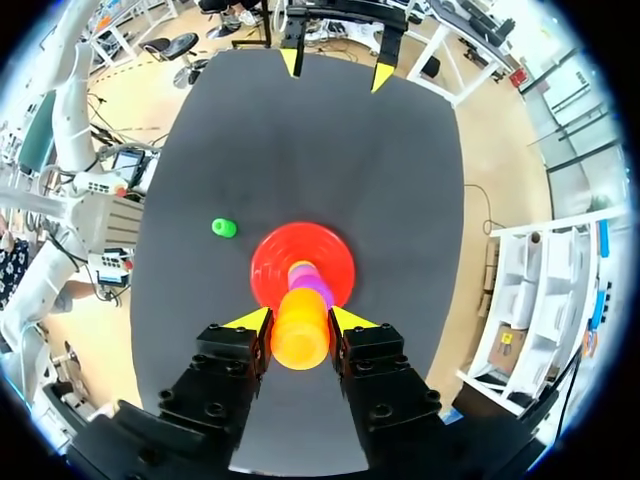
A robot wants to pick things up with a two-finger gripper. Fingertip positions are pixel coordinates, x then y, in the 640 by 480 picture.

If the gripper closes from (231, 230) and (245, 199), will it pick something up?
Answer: No

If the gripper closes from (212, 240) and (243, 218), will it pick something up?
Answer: Yes

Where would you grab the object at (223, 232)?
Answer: [[222, 242], [230, 215]]

